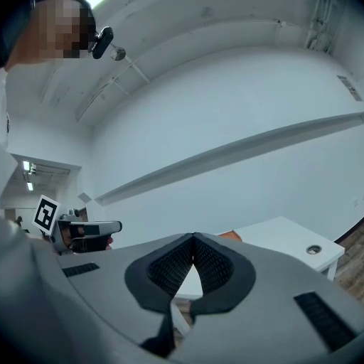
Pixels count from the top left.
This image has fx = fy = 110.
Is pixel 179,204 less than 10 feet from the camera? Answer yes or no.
yes
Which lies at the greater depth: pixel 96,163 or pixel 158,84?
I'd go with pixel 96,163.
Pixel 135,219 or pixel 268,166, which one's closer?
Pixel 268,166 is closer to the camera.
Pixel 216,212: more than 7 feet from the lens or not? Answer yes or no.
no
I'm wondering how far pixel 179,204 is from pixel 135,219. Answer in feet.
Looks like 2.5 feet.
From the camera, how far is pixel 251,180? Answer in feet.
Roughly 3.0 feet.
